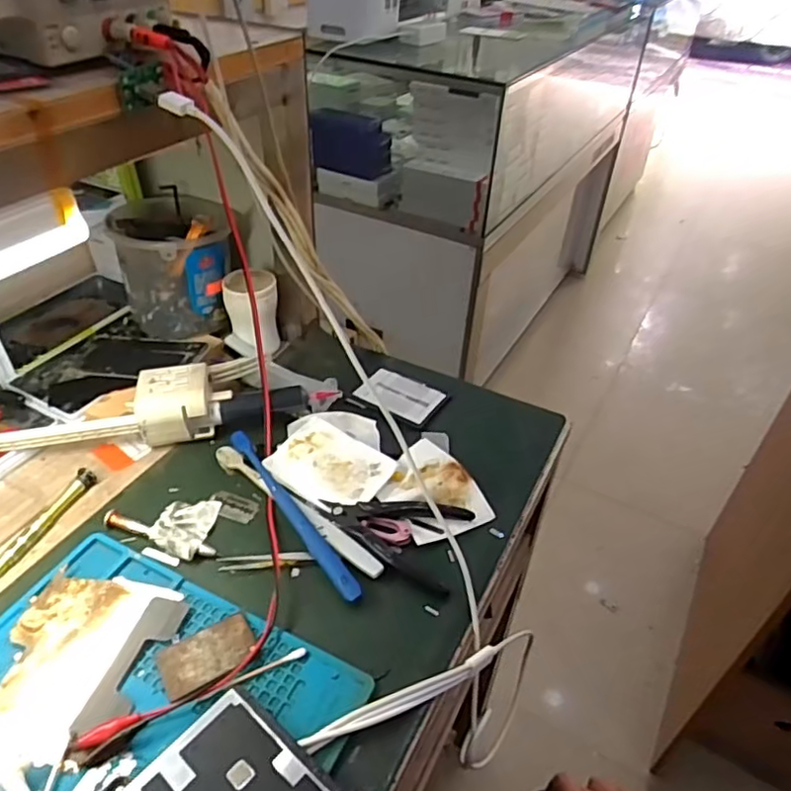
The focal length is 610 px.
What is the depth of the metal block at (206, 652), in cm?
40.7
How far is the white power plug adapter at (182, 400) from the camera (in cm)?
56.3
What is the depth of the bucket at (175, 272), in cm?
66.8
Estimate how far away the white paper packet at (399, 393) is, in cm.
61.6
